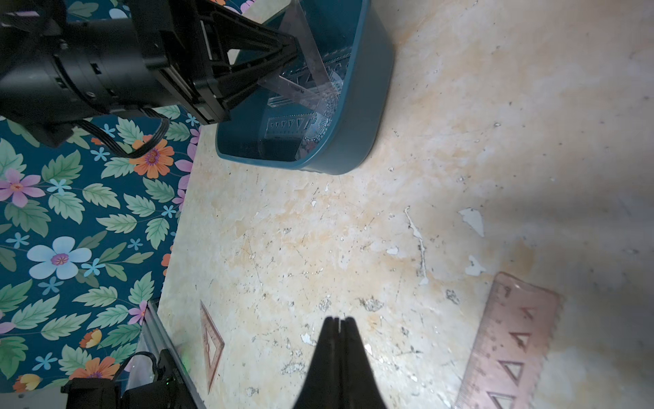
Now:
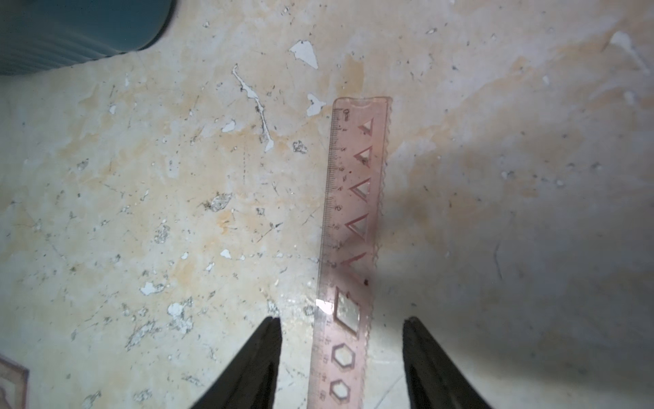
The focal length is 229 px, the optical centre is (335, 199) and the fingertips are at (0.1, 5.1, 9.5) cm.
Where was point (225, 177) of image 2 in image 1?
[381, 288]
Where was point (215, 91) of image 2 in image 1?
[387, 220]
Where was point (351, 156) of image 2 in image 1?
[505, 331]
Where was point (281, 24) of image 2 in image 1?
[455, 189]
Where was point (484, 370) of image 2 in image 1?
out of view
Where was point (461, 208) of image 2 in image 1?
out of view
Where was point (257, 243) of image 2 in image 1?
[396, 356]
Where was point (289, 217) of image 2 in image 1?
[430, 351]
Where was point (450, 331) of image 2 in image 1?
out of view
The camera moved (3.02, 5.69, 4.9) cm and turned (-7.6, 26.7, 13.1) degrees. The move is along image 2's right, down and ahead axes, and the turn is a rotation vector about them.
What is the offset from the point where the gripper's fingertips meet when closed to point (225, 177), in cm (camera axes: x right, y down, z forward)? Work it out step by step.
Match in image 1: (381, 288)
Lens distortion: small, but non-square pixels can throw off triangulation
Estimated depth ≈ 15.0 cm
Right of the camera = (x − centre x) × depth / focal length = (225 − 335) × 15.0 / 229 = -7.2 cm
Down from the camera = (y − centre y) × depth / focal length = (177 − 199) × 15.0 / 229 = -1.4 cm
Offset = (right, down, depth) − fingertips = (-7.2, -1.4, 15.0) − (0.1, 5.1, 9.5) = (-7.3, -6.5, 5.5) cm
Between the fingers? no
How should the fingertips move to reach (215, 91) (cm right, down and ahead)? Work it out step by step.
Match in image 1: (387, 220)
Lens distortion: small, but non-square pixels can throw off triangulation
Estimated depth ≈ 15.1 cm
Right of the camera ≈ -8.0 cm
Down from the camera ≈ -6.7 cm
Offset = (right, down, depth) − fingertips = (-8.0, -6.7, 15.1) − (0.1, 5.1, 9.5) = (-8.1, -11.8, 5.6) cm
Between the fingers? no
